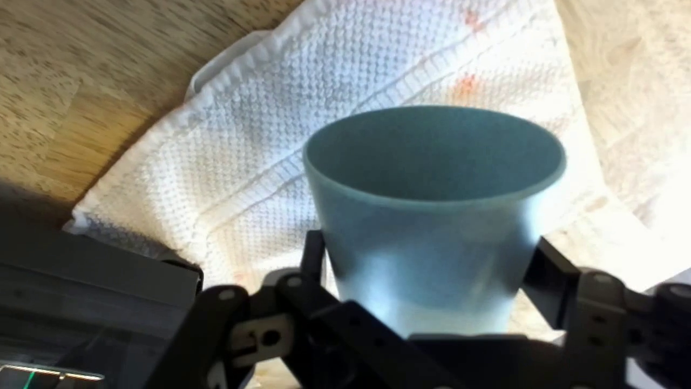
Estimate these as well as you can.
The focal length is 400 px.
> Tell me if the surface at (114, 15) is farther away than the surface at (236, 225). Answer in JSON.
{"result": false}
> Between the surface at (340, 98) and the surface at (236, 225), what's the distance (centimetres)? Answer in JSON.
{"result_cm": 10.8}
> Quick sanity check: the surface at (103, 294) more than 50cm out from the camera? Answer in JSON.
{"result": false}
